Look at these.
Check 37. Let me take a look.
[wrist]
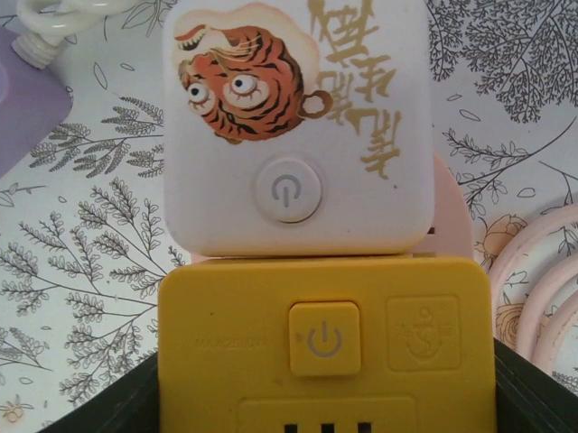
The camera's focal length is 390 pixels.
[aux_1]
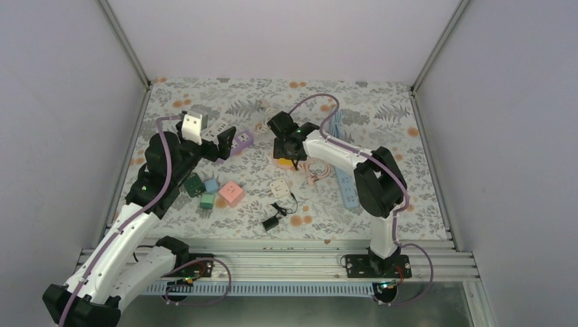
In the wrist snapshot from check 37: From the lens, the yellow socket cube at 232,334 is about 6.8 cm away.
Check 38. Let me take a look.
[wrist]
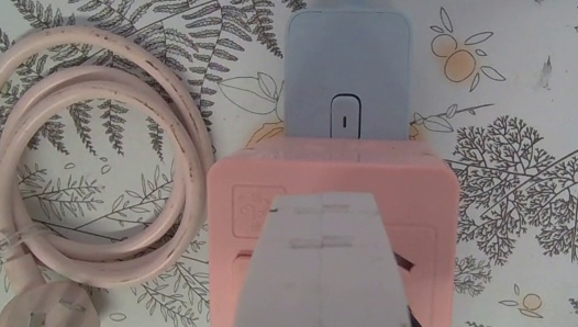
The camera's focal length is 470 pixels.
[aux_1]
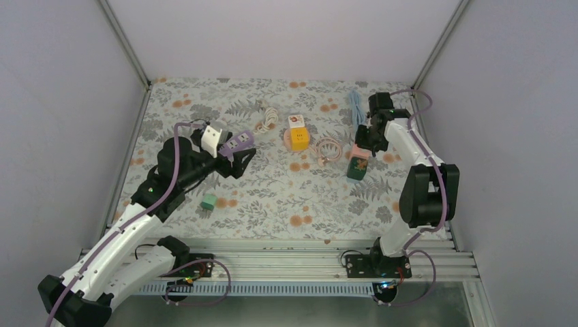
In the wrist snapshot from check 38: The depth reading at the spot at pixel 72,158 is 21.4 cm.
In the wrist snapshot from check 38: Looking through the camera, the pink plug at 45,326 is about 19.5 cm away.
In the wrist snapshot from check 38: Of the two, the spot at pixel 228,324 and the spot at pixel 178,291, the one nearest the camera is the spot at pixel 228,324.
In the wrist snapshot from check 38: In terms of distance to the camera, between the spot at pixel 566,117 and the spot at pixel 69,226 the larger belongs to the spot at pixel 69,226.
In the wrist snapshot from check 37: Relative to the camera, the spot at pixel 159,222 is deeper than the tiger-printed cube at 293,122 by 10.9 cm.
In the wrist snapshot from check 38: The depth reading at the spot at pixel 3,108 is 21.6 cm.
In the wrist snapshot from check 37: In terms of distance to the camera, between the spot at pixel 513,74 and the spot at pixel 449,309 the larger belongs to the spot at pixel 513,74.
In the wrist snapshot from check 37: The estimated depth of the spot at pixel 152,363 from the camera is 7.9 cm.
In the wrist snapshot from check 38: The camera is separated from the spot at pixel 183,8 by 19.6 cm.
